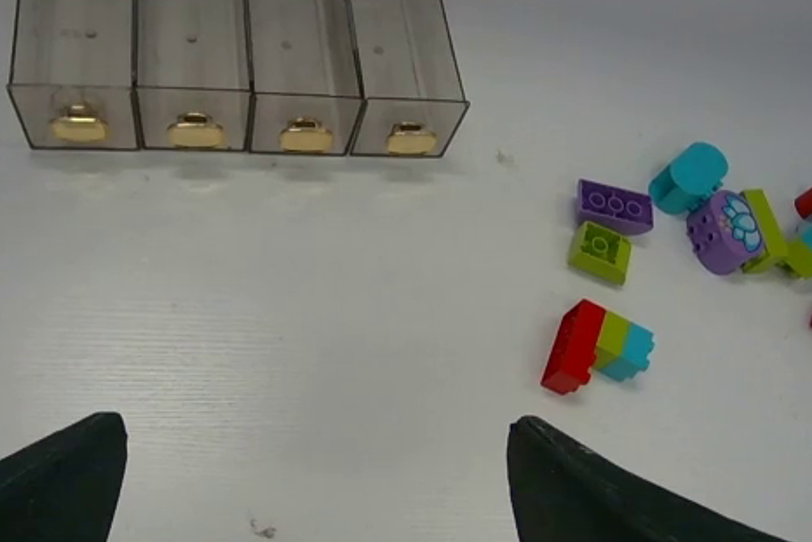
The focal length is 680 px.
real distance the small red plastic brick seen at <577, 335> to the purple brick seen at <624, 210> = 13.3 cm.
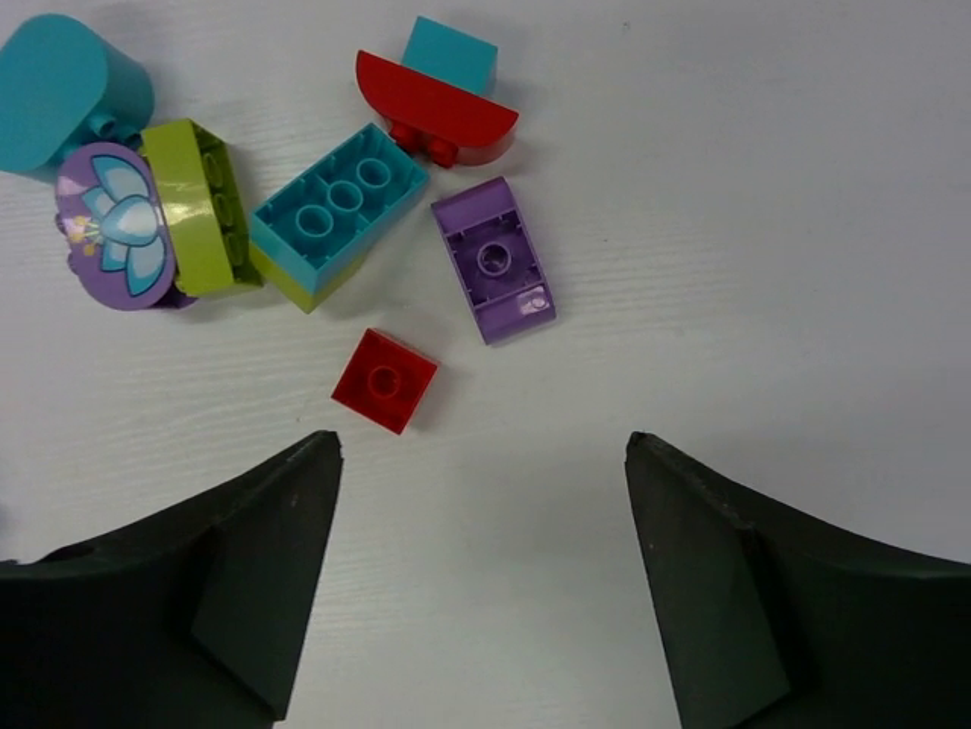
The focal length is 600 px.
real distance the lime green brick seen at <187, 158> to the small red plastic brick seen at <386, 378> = 11.0 cm.
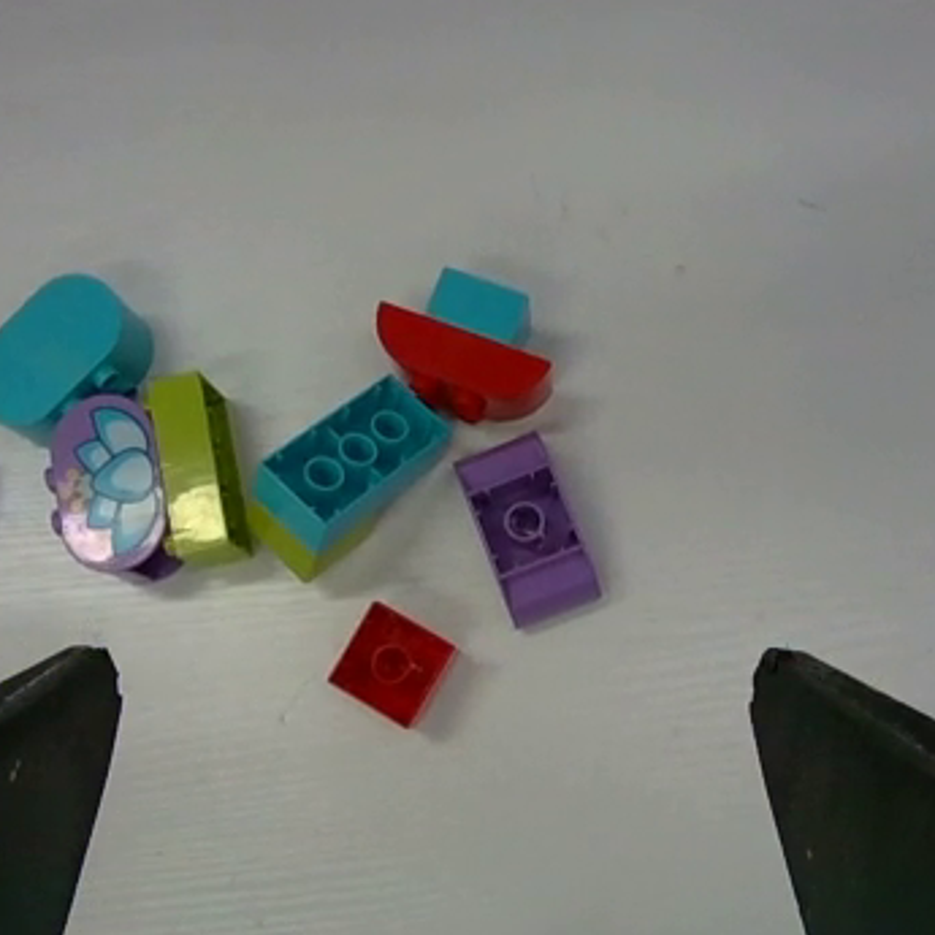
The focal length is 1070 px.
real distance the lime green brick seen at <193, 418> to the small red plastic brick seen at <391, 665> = 10.8 cm.
